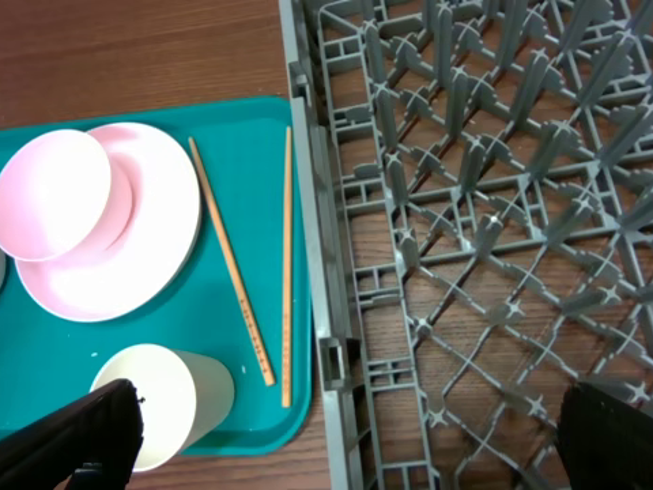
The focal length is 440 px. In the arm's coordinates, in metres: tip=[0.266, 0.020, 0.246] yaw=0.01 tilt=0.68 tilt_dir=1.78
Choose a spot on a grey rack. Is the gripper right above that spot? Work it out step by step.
Grey rack: pixel (535, 294)
Going straight down, the gripper lands at: (400, 366)
Offset right in the image ≈ 0.101 m
Offset up in the image ≈ 0.053 m
Image right, in the arm's axes = (cos(yaw), sin(yaw)) = (cos(0.01), sin(0.01)) = (1.000, 0.010)
Image up, in the arm's axes = (-sin(yaw), cos(yaw)) = (-0.010, 1.000)
Move = offset right × image right + offset up × image up = 0.101 × (1.000, 0.010) + 0.053 × (-0.010, 1.000) = (0.100, 0.054) m
Target = tip + move = (0.266, 0.020) + (0.100, 0.054) = (0.366, 0.074) m
Distance to move = √(0.100² + 0.054²) = 0.114 m
Lined up (within 0.02 m)? 0.114 ≥ 0.02, so no
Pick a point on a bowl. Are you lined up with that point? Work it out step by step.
Bowl: pixel (60, 199)
Going straight down, the gripper lands at: (400, 366)
Offset right in the image ≈ -0.325 m
Offset up in the image ≈ 0.149 m
Image right, in the arm's axes = (cos(yaw), sin(yaw)) = (cos(0.01), sin(0.01)) = (1.000, 0.010)
Image up, in the arm's axes = (-sin(yaw), cos(yaw)) = (-0.010, 1.000)
Move = offset right × image right + offset up × image up = -0.325 × (1.000, 0.010) + 0.149 × (-0.010, 1.000) = (-0.326, 0.146) m
Target = tip + move = (0.266, 0.020) + (-0.326, 0.146) = (-0.060, 0.166) m
Distance to move = √((-0.326)² + 0.146²) = 0.357 m
Lined up (within 0.02 m)? 0.357 ≥ 0.02, so no
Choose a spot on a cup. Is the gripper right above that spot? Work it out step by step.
Cup: pixel (181, 380)
Going straight down, the gripper lands at: (400, 366)
Offset right in the image ≈ -0.133 m
Offset up in the image ≈ -0.009 m
Image right, in the arm's axes = (cos(yaw), sin(yaw)) = (cos(0.01), sin(0.01)) = (1.000, 0.010)
Image up, in the arm's axes = (-sin(yaw), cos(yaw)) = (-0.010, 1.000)
Move = offset right × image right + offset up × image up = -0.133 × (1.000, 0.010) + (-0.009) × (-0.010, 1.000) = (-0.133, -0.010) m
Target = tip + move = (0.266, 0.020) + (-0.133, -0.010) = (0.133, 0.010) m
Distance to move = √((-0.133)² + (-0.010)²) = 0.133 m
Lined up (within 0.02 m)? 0.133 ≥ 0.02, so no
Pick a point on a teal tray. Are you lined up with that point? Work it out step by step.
Teal tray: pixel (21, 362)
Going straight down, the gripper lands at: (400, 366)
Offset right in the image ≈ -0.343 m
Offset up in the image ≈ -0.004 m
Image right, in the arm's axes = (cos(yaw), sin(yaw)) = (cos(0.01), sin(0.01)) = (1.000, 0.010)
Image up, in the arm's axes = (-sin(yaw), cos(yaw)) = (-0.010, 1.000)
Move = offset right × image right + offset up × image up = -0.343 × (1.000, 0.010) + (-0.004) × (-0.010, 1.000) = (-0.343, -0.007) m
Target = tip + move = (0.266, 0.020) + (-0.343, -0.007) = (-0.077, 0.013) m
Distance to move = √((-0.343)² + (-0.007)²) = 0.343 m
Lined up (within 0.02 m)? 0.343 ≥ 0.02, so no
